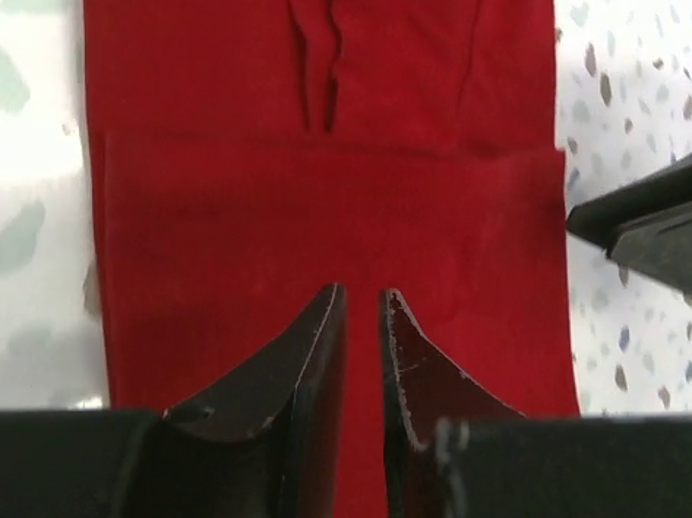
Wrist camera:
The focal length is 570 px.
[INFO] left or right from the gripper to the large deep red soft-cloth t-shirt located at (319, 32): left
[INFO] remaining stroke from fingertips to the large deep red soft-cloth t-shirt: 118mm
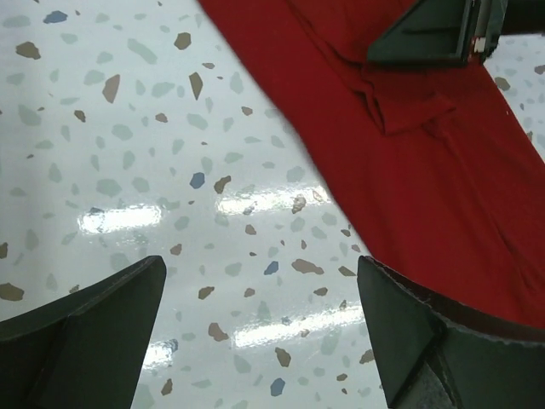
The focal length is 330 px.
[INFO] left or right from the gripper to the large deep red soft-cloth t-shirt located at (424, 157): right
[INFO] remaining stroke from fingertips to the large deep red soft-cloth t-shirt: 184mm
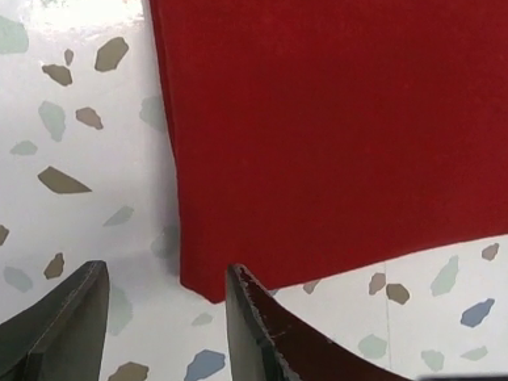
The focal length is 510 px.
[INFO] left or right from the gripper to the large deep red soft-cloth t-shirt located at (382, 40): right
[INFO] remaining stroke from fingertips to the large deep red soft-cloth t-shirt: 93mm
